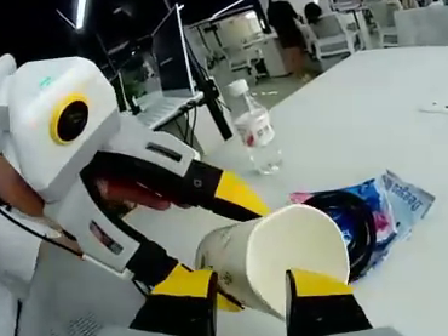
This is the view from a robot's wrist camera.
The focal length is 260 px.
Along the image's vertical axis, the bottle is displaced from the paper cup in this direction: up.
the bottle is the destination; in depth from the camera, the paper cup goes farther
